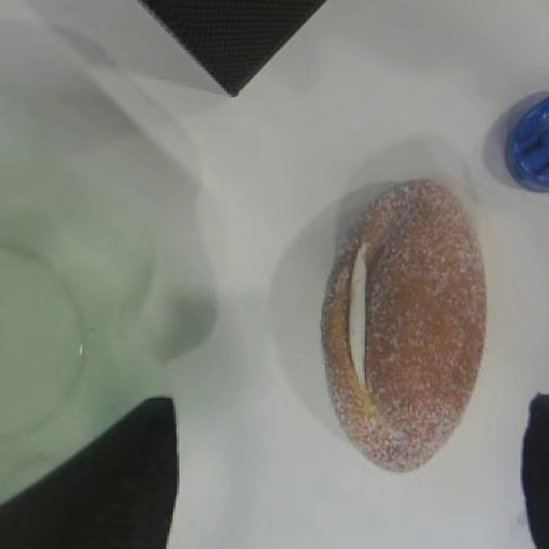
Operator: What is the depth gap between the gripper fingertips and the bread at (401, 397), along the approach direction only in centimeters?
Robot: around 8.4 cm
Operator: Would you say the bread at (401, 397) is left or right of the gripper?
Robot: right
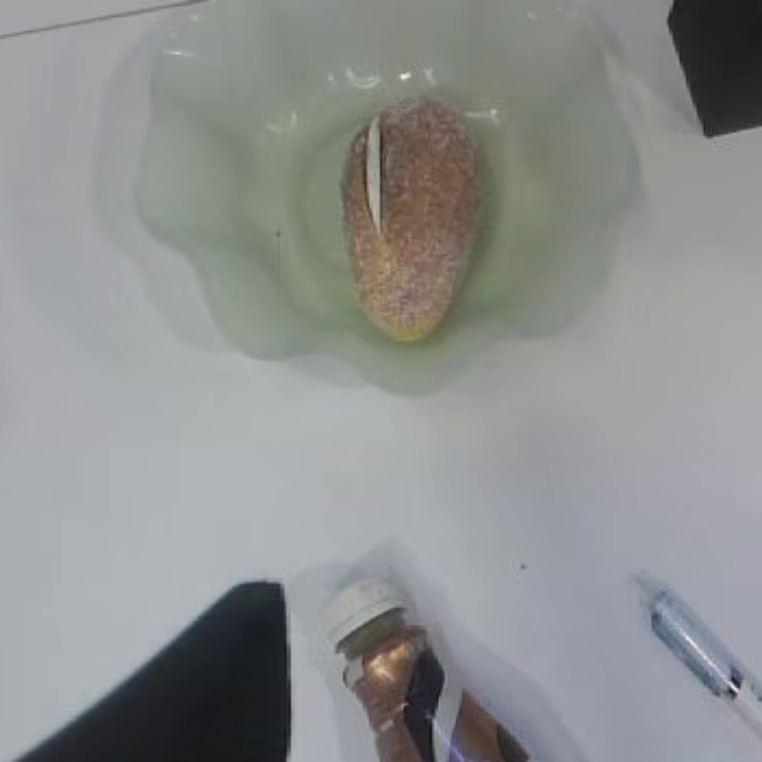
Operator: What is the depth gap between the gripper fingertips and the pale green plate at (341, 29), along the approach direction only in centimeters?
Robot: around 43.6 cm
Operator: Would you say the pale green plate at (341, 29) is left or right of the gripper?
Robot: left
